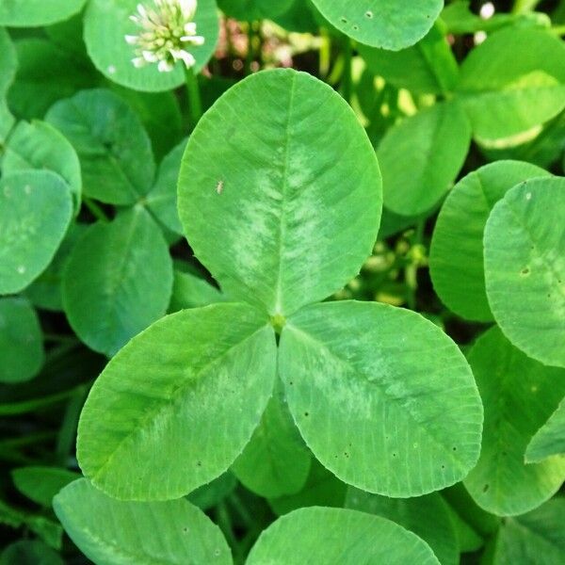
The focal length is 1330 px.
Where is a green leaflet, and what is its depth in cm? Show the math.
Location: (280, 190)
Endpoints: (276, 70), (285, 314)
Apparent span = √((285 - 276)² + (314 - 70)²) = 244 px
True span ≈ 2.4 cm
Distance from the camera = focal length · true span / apparent span = 1330 · 2.4 / 244 = 13.1 cm
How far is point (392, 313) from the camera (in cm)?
13.0
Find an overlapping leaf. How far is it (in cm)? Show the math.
Location: (380, 396)
Endpoints: (292, 317), (465, 474)
Apparent span = √((465 - 292)² + (474 - 317)²) = 234 px
True span ≈ 2.3 cm
Distance from the camera = focal length · true span / apparent span = 1330 · 2.3 / 234 = 13.1 cm
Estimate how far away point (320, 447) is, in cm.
13.0
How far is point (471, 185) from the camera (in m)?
0.138
